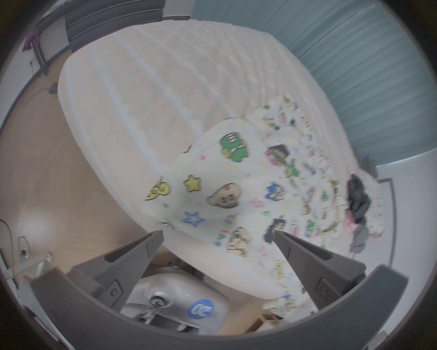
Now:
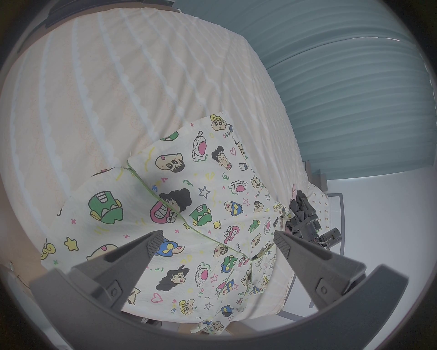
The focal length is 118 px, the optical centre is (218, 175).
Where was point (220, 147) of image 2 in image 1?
[293, 119]
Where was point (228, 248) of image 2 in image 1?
[309, 209]
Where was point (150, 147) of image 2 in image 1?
[255, 111]
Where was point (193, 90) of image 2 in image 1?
[264, 77]
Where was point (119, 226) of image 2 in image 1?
[243, 165]
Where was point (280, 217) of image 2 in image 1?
[339, 195]
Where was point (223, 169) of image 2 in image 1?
[299, 136]
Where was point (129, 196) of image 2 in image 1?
[252, 140]
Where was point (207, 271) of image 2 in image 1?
[297, 229]
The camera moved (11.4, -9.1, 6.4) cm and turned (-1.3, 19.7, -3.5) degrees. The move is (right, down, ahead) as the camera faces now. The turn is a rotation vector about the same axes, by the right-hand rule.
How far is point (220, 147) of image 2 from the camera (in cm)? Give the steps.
Match in image 1: (293, 119)
Lens distortion: too large to triangulate
Estimated depth ≈ 27.7 cm
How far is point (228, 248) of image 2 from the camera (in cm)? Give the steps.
Match in image 1: (309, 209)
Lens distortion: too large to triangulate
Estimated depth ≈ 26.4 cm
